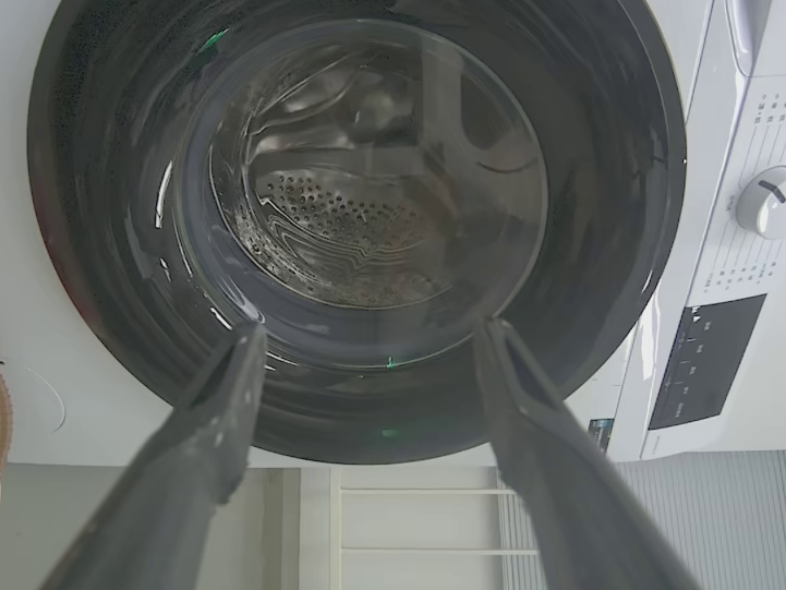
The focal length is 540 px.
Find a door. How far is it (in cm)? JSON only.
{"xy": [99, 200], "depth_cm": 42.2}
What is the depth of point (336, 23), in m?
0.38
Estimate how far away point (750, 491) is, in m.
1.62
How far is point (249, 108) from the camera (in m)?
0.44
